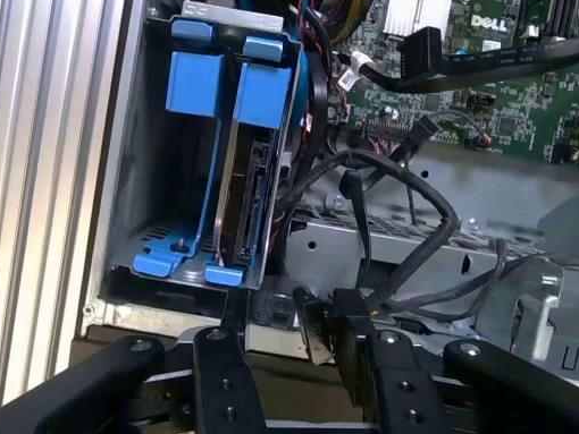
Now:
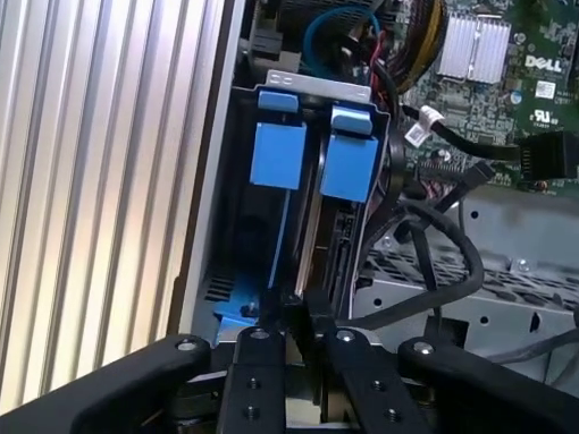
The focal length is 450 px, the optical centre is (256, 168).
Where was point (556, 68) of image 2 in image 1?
[502, 28]
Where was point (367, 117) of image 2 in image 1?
[279, 45]
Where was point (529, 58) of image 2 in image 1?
[475, 17]
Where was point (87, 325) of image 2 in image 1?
[46, 283]
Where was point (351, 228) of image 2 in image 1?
[266, 155]
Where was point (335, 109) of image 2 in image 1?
[249, 38]
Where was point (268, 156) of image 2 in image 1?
[184, 85]
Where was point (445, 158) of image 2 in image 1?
[393, 115]
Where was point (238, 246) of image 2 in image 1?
[192, 204]
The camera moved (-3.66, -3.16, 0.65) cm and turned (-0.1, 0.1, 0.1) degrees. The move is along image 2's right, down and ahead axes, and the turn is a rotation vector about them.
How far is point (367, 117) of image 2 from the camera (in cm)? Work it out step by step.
Match in image 1: (279, 45)
Lens distortion: small
Corrected for the turn = (279, 45) rotated by (0.1, -0.1, -0.1) degrees = (278, 44)
Parallax in x = 278 − 367 = -89 px
Pixels from centre = 278 − 256 = 22 px
Depth = (focal length × move right − pixels from centre × move ahead) / parallax = (450 × (-3.66) − 22 × 0.65) / (-89) = (-1647 − 14.3) / (-89) = -1661.3 / (-89) = 18.7 cm
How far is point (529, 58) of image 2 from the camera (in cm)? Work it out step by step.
Match in image 1: (475, 17)
Lens distortion: small
Corrected for the turn = (475, 17) rotated by (0.1, -0.1, -0.1) degrees = (474, 16)
Parallax in x = 474 − 529 = -55 px
Pixels from centre = 474 − 256 = 218 px
Depth = (focal length × move right − pixels from centre × move ahead) / parallax = (450 × (-3.66) − 218 × 0.65) / (-55) = (-1647 − 141.7) / (-55) = -1788.7 / (-55) = 32.5 cm
